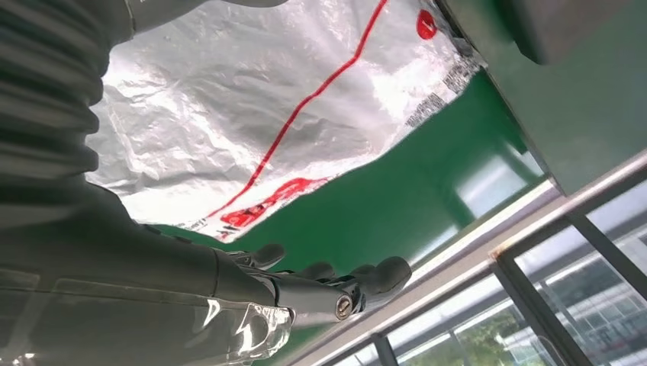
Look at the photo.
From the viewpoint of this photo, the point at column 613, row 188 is 210.3 cm away.
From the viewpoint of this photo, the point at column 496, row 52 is 28.5 cm away.
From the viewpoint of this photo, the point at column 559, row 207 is 217.5 cm away.
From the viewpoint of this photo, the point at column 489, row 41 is 27.5 cm away.
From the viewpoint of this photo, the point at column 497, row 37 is 27.3 cm away.
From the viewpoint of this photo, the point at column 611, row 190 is 210.9 cm away.
